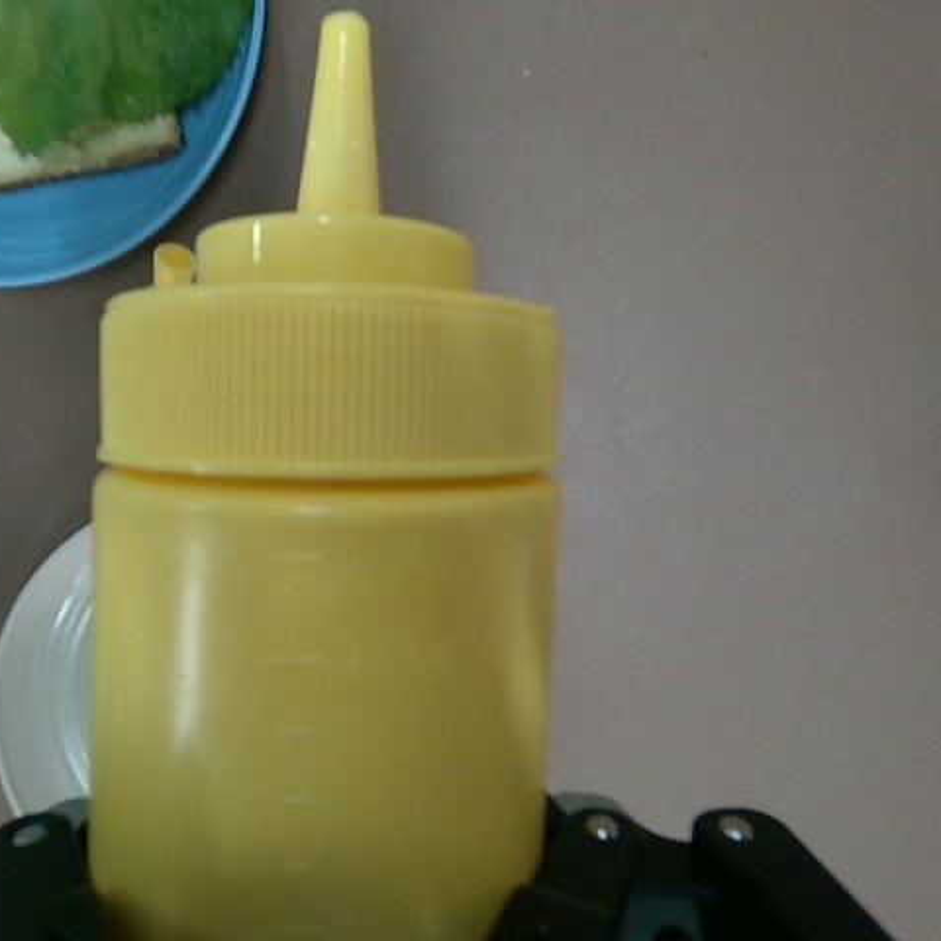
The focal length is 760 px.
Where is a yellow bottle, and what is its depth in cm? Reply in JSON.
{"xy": [324, 504], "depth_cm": 7.7}
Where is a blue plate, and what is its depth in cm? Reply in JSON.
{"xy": [53, 230], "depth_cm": 28.5}
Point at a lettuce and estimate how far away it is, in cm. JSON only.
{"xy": [53, 69], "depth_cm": 25.1}
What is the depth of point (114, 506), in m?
0.087
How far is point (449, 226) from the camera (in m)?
0.285
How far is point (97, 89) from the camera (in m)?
0.253
